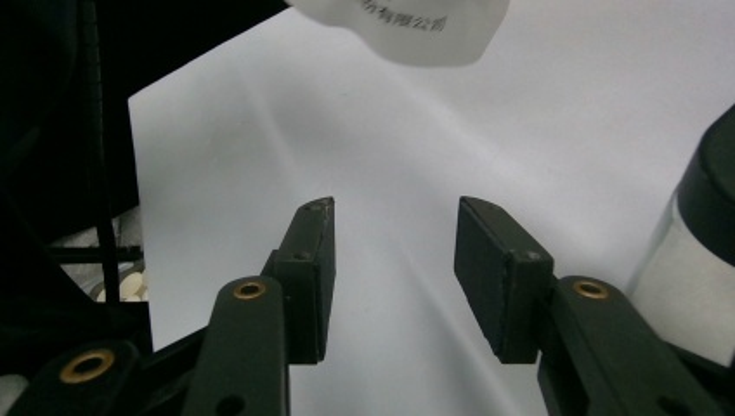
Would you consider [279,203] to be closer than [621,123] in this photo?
No

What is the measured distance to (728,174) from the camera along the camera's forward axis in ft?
0.21

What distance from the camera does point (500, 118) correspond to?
0.20m

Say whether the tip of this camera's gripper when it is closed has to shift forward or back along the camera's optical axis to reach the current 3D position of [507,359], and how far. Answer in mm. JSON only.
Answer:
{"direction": "back", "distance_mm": 36}

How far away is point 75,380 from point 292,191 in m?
0.17

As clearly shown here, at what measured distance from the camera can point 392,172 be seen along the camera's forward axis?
20.1cm

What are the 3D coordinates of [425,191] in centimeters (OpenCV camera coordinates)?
(2.9, -0.8, 18.6)

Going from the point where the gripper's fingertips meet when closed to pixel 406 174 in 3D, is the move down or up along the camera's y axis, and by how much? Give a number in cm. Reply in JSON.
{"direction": "up", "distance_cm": 2.4}

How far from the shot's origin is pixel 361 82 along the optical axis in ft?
0.86

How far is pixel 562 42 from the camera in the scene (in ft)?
0.74

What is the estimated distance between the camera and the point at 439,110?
0.22 m

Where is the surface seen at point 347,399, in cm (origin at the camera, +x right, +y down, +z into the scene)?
(-0.7, 7.1, 13.8)

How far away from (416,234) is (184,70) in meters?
0.32

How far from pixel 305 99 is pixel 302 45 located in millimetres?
82

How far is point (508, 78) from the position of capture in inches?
8.58

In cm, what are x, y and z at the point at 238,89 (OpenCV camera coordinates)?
(-10.6, -9.7, 30.9)

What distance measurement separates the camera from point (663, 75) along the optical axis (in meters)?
0.19

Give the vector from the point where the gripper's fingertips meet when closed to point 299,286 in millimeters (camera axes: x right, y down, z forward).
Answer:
(-22, 9, -38)

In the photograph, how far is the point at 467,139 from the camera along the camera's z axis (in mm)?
199

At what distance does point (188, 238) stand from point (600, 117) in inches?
9.01

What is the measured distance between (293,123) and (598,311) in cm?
22.5

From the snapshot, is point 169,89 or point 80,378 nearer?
point 80,378

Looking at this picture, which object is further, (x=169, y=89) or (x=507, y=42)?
(x=169, y=89)

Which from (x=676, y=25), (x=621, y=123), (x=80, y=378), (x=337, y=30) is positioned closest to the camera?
(x=80, y=378)

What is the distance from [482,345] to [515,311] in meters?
0.07

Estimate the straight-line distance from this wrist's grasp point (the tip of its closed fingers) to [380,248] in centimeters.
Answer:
6.3

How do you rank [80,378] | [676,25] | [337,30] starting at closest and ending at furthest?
[80,378] < [676,25] < [337,30]
